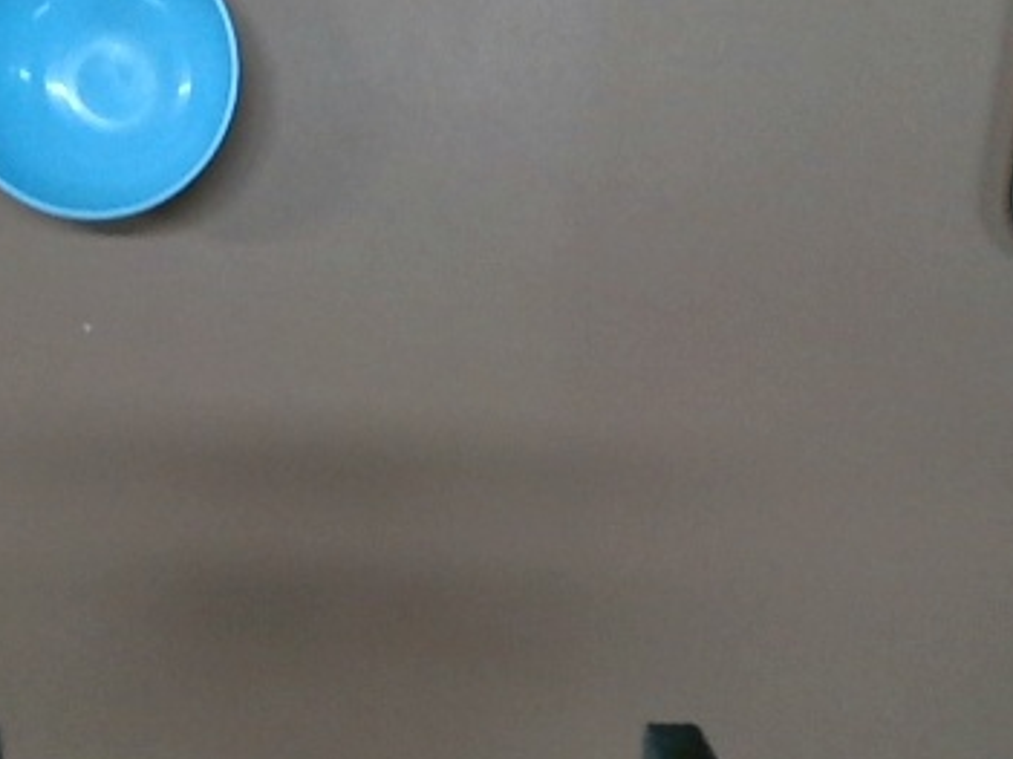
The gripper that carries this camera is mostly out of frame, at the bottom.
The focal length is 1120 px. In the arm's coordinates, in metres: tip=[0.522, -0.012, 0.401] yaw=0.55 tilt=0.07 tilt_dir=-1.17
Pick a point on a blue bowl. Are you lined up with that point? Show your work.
Blue bowl: pixel (88, 50)
Where the gripper would land: (384, 330)
Offset right in the picture ≈ -0.137 m
Offset up in the picture ≈ 0.139 m
Picture right, in the arm's axes = (cos(yaw), sin(yaw)) = (cos(0.55), sin(0.55)) = (0.853, 0.523)
Picture up, in the arm's axes = (-sin(yaw), cos(yaw)) = (-0.523, 0.853)
Move = offset right × picture right + offset up × picture up = -0.137 × (0.853, 0.523) + 0.139 × (-0.523, 0.853) = (-0.190, 0.047) m
Target = tip + move = (0.522, -0.012) + (-0.190, 0.047) = (0.332, 0.035) m
Length of the move = √((-0.190)² + 0.047²) = 0.196 m
Lined up (within 0.02 m)? 0.196 ≥ 0.02, so no
